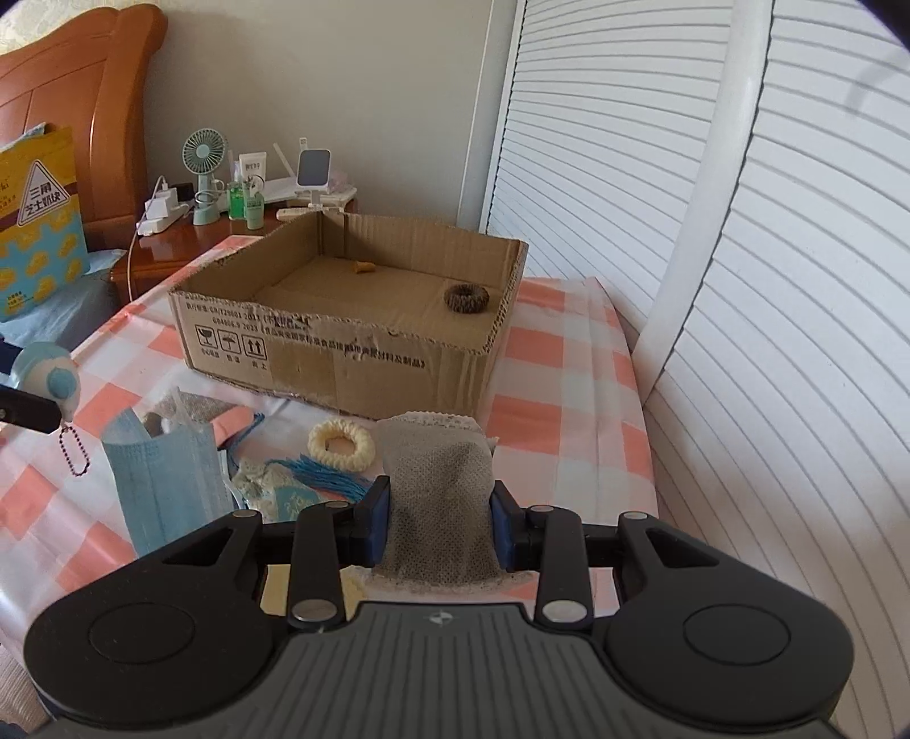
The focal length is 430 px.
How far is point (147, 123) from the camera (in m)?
0.721
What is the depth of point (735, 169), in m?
0.260
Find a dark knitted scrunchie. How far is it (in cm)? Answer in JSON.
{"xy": [467, 297], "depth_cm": 40.8}
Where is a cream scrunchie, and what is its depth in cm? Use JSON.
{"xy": [342, 445], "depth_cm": 28.4}
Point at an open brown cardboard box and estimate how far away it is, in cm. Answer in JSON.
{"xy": [364, 364], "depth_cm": 27.0}
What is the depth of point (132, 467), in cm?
15.5
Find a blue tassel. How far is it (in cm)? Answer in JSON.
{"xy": [330, 475], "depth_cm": 25.7}
